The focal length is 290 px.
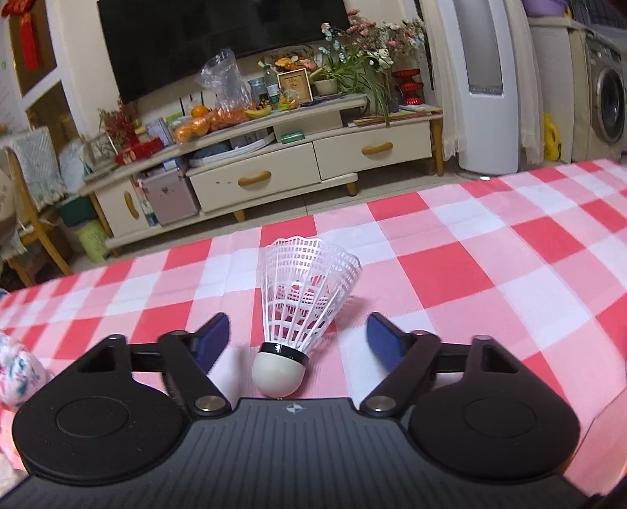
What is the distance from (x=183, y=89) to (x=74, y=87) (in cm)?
66.6

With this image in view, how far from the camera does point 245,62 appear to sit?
1.110 metres

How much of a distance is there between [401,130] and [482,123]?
14.14 inches

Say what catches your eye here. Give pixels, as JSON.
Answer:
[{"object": "white shuttlecock", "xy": [298, 313]}]

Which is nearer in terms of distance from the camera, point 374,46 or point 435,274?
point 435,274

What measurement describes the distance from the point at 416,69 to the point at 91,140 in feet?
5.129

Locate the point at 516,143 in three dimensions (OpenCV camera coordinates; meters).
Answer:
(0.947, -0.467, 0.951)

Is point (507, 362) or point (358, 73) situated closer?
point (507, 362)

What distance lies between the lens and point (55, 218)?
1172 millimetres

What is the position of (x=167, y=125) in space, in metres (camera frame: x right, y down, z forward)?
(-0.580, -0.565, 1.143)

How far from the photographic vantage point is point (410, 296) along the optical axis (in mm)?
198

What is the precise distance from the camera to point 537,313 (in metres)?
0.150

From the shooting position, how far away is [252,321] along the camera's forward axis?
8.36 inches

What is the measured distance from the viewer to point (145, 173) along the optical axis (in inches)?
43.06

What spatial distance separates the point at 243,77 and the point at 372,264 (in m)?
1.235

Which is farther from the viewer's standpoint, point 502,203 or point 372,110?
point 372,110

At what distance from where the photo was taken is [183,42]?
39.17 inches

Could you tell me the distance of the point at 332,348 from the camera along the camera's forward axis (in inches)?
7.00
